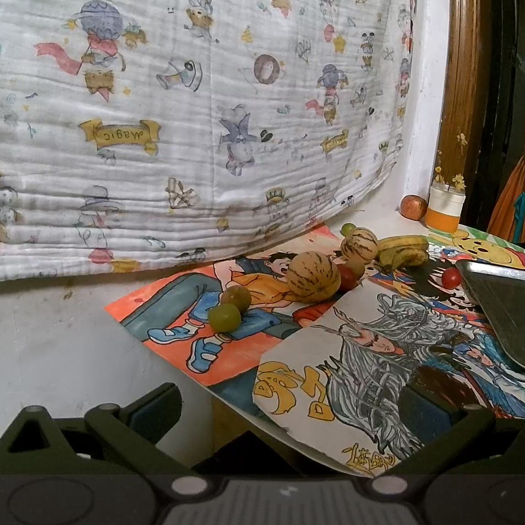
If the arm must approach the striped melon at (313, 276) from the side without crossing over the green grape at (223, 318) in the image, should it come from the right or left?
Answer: right
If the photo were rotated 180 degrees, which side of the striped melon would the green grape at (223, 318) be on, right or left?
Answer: right
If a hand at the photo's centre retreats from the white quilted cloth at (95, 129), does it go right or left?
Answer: right
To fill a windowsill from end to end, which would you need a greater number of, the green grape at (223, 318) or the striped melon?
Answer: the green grape
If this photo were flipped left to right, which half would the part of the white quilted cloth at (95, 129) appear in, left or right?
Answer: right
